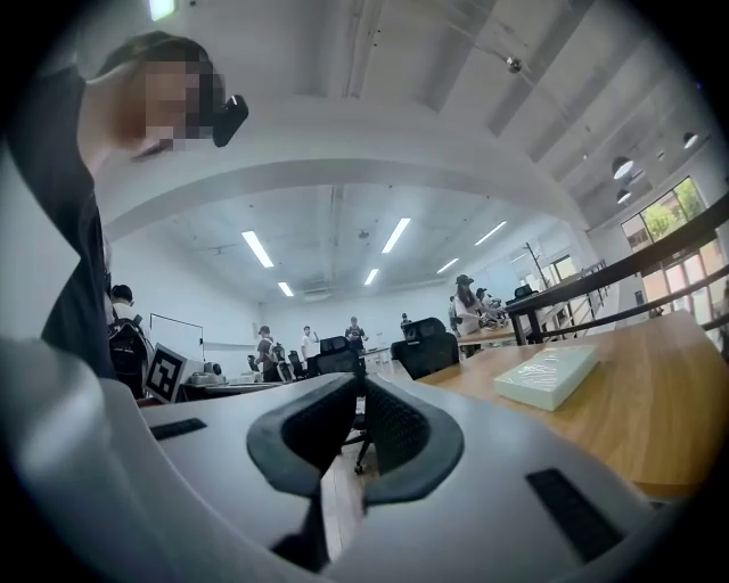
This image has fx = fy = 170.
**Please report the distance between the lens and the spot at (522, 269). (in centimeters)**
About 438.1 cm.

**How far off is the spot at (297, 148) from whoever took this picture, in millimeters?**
About 958 mm.

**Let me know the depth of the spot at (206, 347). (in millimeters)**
About 3012 mm.

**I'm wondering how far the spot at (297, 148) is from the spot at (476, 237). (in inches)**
About 251.9 in.

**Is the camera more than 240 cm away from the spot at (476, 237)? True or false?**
True.

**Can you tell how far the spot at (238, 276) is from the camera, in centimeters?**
About 444.4 cm.

